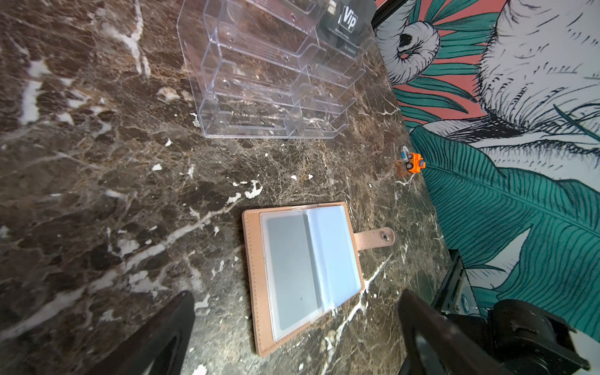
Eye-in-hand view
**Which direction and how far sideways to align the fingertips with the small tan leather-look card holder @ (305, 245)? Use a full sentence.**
For the fingers to line up with the small tan leather-look card holder @ (305, 245), the hand should shift 10 mm to the right.

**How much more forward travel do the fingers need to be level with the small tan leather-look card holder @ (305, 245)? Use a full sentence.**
Ignoring sideways offset, the small tan leather-look card holder @ (305, 245) is ahead of the fingertips along the gripper's axis by 99 mm.

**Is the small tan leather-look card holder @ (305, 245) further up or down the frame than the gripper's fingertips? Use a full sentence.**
The small tan leather-look card holder @ (305, 245) is further up in the frame.

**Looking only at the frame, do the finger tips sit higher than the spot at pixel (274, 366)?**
Yes.

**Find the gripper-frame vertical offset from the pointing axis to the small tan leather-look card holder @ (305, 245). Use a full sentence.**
The up/down move of the end effector in its own frame that lines it up with the small tan leather-look card holder @ (305, 245) is 60 mm down.

